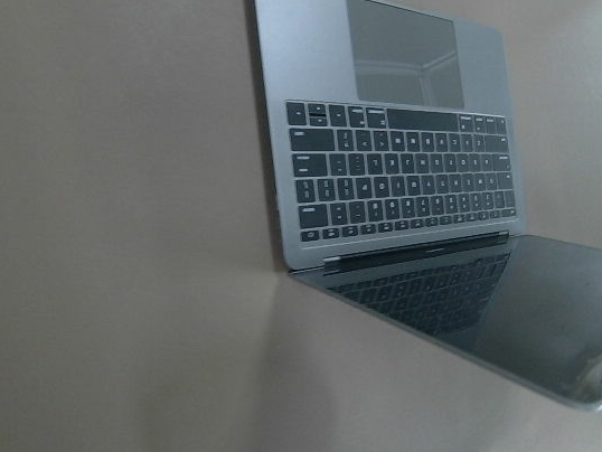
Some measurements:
Depth-wise, point (402, 41) or point (165, 444): which comes first?
Options: point (402, 41) | point (165, 444)
point (165, 444)
From point (165, 444), how far is point (402, 41)?
Options: 3.6 in | 7.2 in | 14.3 in | 1.8 in
14.3 in
Give an estimate of the distance between point (367, 37) and point (596, 9).
Options: 5.1 in | 18.4 in | 9.7 in
18.4 in
Could you work out the distance between point (66, 391) and point (590, 224)?
Options: 50.6 in | 24.1 in | 106.2 in | 223.0 in
24.1 in
Depth of point (66, 391) from the viewer?
Options: 3.4 in | 6.1 in | 10.9 in
10.9 in
Tell me the distance from the viewpoint to point (596, 9).
Options: 27.8 in | 43.4 in
27.8 in
Looking at this photo, is point (205, 417) or point (590, 224) farther from where the picture was taken?
Options: point (205, 417) | point (590, 224)
point (590, 224)
